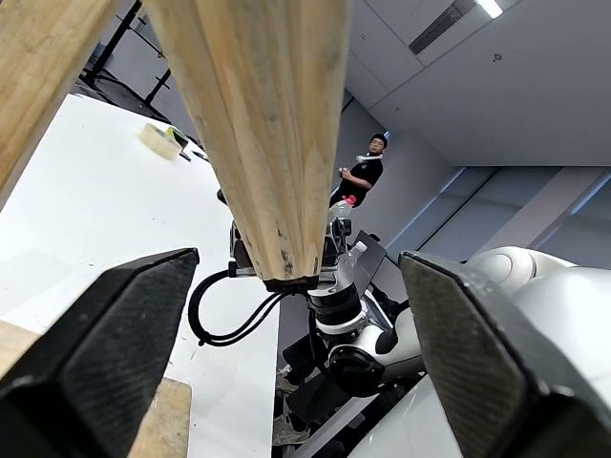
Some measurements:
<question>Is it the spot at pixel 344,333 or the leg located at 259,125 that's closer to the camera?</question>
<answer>the leg located at 259,125</answer>
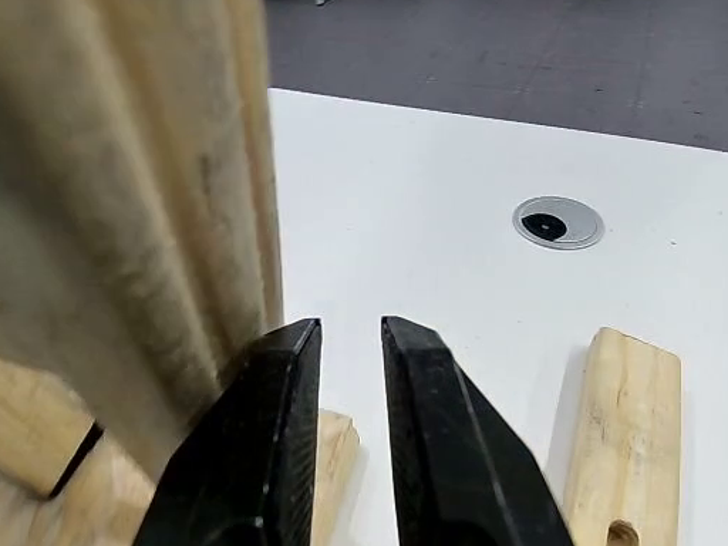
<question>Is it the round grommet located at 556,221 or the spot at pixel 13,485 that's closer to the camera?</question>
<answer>the spot at pixel 13,485</answer>
